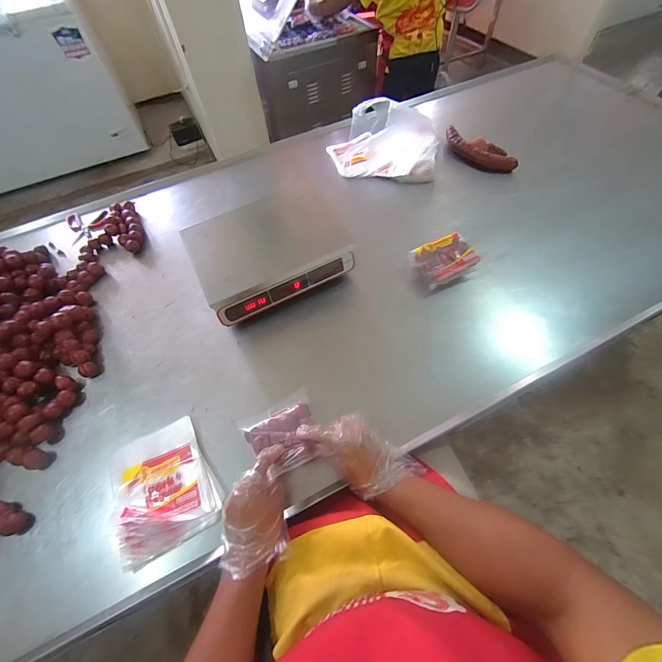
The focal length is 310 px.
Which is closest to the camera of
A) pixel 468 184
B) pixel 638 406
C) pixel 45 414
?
pixel 45 414

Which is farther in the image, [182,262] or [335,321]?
[182,262]

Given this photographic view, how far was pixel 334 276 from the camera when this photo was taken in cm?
75.5

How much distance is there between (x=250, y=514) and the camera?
46.4 centimetres

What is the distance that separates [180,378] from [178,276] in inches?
12.17

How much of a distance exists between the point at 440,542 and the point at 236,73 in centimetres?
207.2

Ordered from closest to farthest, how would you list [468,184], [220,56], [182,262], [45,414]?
[45,414] < [182,262] < [468,184] < [220,56]

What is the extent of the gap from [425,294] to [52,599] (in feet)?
2.990

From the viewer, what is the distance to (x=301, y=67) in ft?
5.020

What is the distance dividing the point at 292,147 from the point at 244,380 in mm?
850

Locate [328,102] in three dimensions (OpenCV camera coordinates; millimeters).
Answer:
(-12, -1247, 1689)

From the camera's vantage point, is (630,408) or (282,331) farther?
(630,408)

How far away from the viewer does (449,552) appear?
0.416 metres

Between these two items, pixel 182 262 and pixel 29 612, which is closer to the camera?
pixel 29 612

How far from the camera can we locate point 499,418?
1.321m

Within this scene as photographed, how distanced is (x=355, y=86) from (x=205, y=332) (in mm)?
1707

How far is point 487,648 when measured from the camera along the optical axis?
26.4 centimetres

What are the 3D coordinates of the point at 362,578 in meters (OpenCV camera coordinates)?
(0.041, 0.323, 0.405)

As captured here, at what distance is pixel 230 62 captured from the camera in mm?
1535

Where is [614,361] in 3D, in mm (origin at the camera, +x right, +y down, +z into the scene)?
(1231, 130, 1346)

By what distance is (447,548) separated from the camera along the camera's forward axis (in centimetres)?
41.9

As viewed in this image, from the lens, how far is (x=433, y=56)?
4.975 feet

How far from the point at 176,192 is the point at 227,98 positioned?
102.3 centimetres
